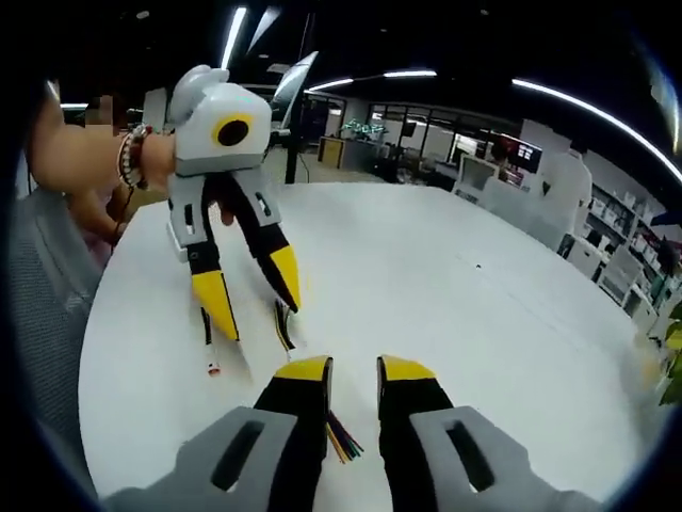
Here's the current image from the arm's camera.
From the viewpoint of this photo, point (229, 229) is 0.337 metres away.
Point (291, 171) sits 0.749 metres from the camera.
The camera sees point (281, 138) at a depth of 0.521 metres.
